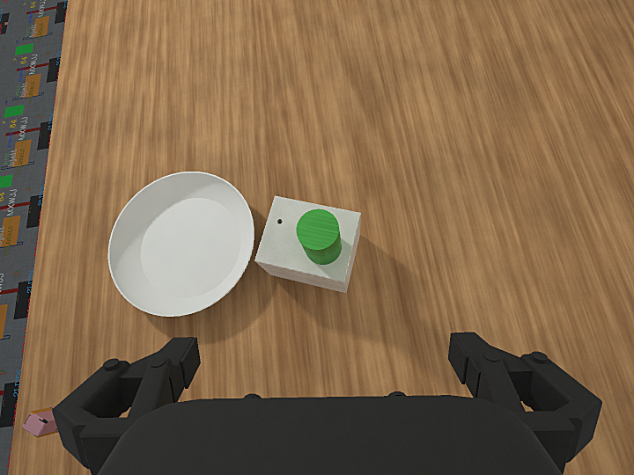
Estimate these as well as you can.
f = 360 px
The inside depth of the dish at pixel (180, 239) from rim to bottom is 2 cm.
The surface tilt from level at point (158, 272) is 0°.
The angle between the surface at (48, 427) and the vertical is 1°.
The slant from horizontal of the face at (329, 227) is 0°.
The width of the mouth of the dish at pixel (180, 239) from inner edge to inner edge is 14 cm.
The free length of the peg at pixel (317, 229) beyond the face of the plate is 5 cm.
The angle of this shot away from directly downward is 18°.
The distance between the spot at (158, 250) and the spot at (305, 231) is 20 cm.
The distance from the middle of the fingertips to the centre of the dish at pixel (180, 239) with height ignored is 18 cm.
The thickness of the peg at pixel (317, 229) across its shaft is 3 cm.
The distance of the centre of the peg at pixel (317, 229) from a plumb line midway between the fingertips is 8 cm.
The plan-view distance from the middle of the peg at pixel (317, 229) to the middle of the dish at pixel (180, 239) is 14 cm.
